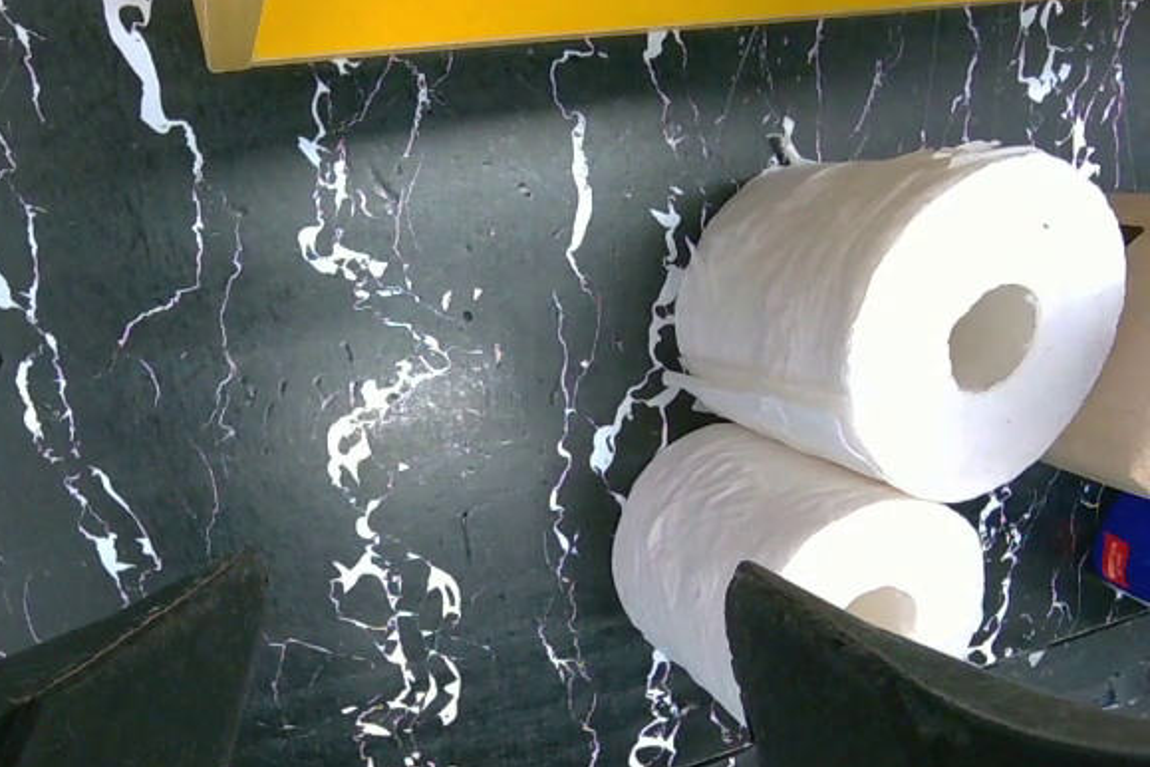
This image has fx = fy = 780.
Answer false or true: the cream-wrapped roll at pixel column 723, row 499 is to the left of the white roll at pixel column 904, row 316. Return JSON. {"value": "true"}
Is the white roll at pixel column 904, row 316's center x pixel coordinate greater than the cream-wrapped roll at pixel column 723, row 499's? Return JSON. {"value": "yes"}
